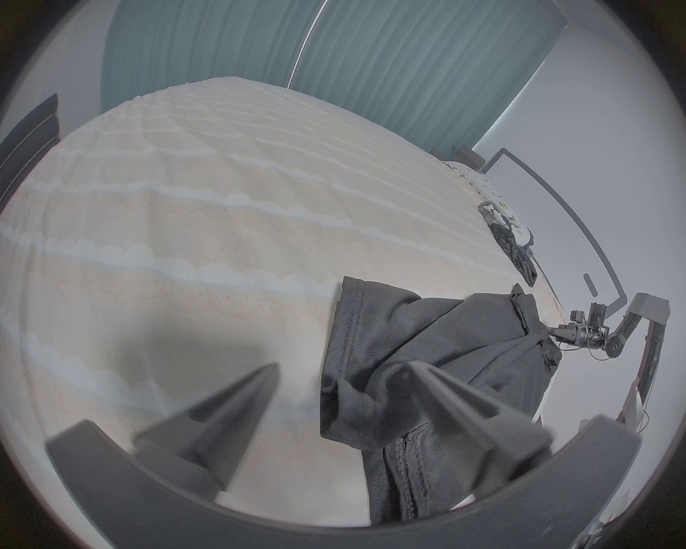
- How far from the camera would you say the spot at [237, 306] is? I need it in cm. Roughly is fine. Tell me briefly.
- Measured from the camera, the spot at [237, 306] is 10 cm away.
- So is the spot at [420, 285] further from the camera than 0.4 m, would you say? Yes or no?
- no
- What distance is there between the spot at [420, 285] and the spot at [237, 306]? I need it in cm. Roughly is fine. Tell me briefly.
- The 3D distance between the spot at [420, 285] and the spot at [237, 306] comes to 17 cm.
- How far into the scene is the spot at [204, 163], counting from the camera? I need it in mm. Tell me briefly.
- From the lens, the spot at [204, 163] is about 153 mm away.
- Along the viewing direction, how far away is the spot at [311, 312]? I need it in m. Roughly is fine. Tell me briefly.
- Seen from the camera, the spot at [311, 312] lies at a depth of 0.12 m.
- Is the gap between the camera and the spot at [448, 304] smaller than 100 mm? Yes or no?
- no
